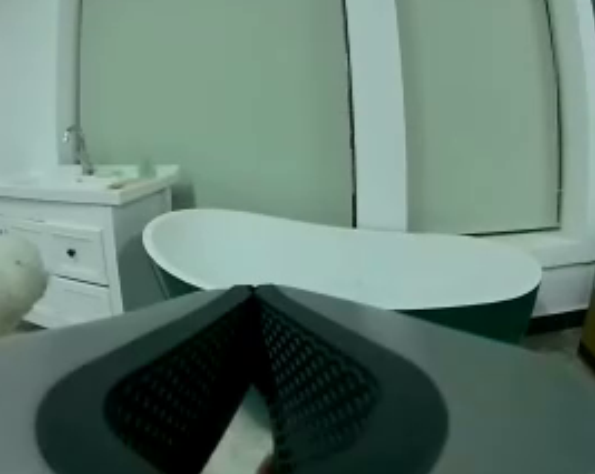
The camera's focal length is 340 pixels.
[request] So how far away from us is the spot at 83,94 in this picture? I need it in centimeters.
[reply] Approximately 154.4 centimeters.
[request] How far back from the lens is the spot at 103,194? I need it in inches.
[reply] Approximately 40.0 inches.
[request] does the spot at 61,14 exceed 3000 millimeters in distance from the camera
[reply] No.
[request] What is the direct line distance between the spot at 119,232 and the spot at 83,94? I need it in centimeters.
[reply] Approximately 105.7 centimeters.
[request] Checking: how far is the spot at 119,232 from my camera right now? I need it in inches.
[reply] Approximately 43.1 inches.
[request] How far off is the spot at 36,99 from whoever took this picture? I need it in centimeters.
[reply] Approximately 143.0 centimeters.
